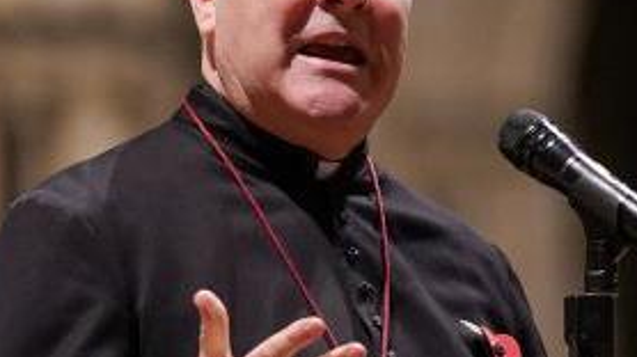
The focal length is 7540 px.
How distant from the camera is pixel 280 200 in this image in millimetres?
7168

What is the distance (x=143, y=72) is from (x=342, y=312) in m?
17.7

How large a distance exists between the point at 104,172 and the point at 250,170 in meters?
0.17

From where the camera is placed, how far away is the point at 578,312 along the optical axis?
677 centimetres

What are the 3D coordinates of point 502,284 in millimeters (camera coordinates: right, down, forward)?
(184, 106, 7530)

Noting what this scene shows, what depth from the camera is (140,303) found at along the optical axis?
6832 millimetres

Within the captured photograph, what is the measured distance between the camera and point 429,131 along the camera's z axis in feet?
94.9

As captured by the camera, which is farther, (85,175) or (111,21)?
(111,21)

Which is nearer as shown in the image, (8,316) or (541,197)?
(8,316)

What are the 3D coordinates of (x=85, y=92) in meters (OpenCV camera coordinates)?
(-0.76, -0.28, 24.73)

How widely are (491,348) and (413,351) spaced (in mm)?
133

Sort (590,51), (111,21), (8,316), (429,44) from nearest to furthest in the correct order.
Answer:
1. (8,316)
2. (111,21)
3. (429,44)
4. (590,51)

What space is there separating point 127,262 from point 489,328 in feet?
2.01

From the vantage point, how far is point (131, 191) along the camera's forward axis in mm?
7025

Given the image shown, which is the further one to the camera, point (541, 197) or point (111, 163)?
point (541, 197)

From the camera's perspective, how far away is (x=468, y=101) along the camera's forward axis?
29.5 meters

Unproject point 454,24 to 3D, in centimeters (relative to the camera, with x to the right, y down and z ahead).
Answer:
(53, -60, 2941)

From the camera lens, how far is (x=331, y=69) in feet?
22.9

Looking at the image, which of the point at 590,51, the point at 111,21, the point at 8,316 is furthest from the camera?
the point at 590,51

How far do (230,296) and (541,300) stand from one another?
75.3 feet

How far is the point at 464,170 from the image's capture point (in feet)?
95.3

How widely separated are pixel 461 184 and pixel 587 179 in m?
22.1

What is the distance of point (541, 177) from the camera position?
22.8ft
